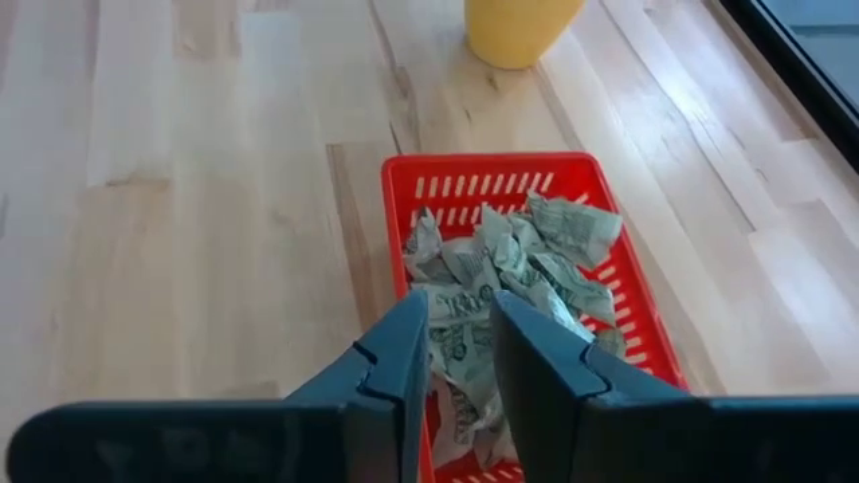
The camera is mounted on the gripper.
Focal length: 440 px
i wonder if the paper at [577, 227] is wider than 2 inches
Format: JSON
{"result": false}
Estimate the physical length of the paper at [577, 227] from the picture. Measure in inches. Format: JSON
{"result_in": 1.6}
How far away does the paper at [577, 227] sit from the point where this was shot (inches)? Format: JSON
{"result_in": 8.3}
